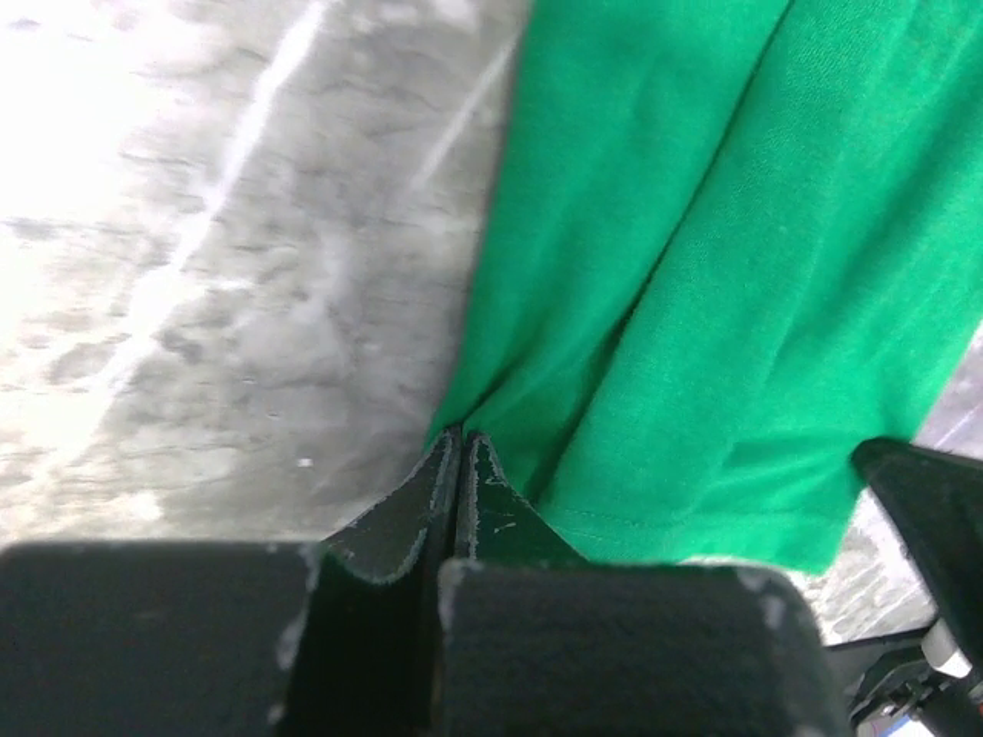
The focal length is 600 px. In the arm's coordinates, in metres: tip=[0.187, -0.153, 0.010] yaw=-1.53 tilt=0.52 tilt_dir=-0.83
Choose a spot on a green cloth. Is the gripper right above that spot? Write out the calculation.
Green cloth: at (728, 283)
Going straight down, the gripper lands at: (461, 437)
Offset right in the picture ≈ 0.068 m
Offset up in the picture ≈ 0.035 m
Picture right, in the arm's axes = (cos(yaw), sin(yaw)) = (cos(-1.53), sin(-1.53)) = (0.041, -0.999)
Picture up, in the arm's axes = (-sin(yaw), cos(yaw)) = (0.999, 0.041)
Move = offset right × picture right + offset up × picture up = 0.068 × (0.041, -0.999) + 0.035 × (0.999, 0.041) = (0.038, -0.066) m
New position = tip + move = (0.187, -0.153) + (0.038, -0.066) = (0.225, -0.219) m
Length of the move = √(0.038² + (-0.066)²) = 0.076 m
Lined up (within 0.02 m)? 0.076 ≥ 0.02, so no
